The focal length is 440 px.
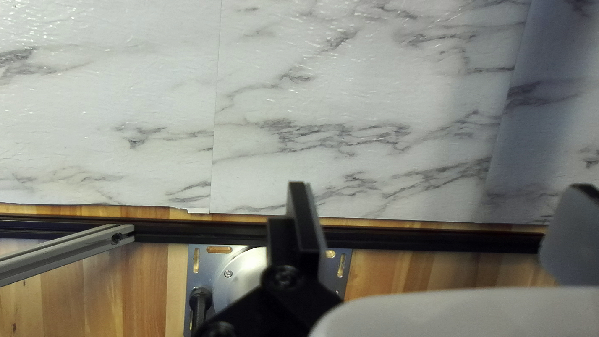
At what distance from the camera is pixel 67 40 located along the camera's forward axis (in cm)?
39.5

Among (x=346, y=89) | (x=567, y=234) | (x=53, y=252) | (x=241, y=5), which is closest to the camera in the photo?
(x=567, y=234)

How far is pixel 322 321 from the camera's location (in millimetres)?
75

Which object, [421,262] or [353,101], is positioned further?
[421,262]

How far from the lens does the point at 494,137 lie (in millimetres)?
519

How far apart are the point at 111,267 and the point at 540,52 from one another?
0.514 m

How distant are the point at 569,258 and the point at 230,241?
37.3 cm

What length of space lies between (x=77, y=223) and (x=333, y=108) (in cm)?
29.3

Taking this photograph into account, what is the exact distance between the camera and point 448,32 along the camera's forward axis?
474 mm

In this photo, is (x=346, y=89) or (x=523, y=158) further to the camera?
(x=523, y=158)

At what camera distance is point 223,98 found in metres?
0.441

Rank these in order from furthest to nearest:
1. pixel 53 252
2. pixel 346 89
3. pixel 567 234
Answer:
pixel 346 89, pixel 53 252, pixel 567 234

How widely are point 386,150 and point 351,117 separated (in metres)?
0.056

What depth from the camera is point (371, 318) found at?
0.241 ft

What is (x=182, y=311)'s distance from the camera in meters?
0.501

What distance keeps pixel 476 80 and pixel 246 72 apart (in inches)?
9.60

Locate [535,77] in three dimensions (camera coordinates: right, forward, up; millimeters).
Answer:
(249, 509, 96)

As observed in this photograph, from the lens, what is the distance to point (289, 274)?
0.103 metres

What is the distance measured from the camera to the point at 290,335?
97 millimetres

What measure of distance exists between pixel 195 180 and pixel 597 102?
44.9 cm

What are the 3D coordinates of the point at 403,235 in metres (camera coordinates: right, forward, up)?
(0.118, 0.528, -0.078)

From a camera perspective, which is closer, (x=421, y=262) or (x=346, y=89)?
(x=346, y=89)

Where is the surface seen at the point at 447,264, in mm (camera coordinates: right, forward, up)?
(177, 556, -117)
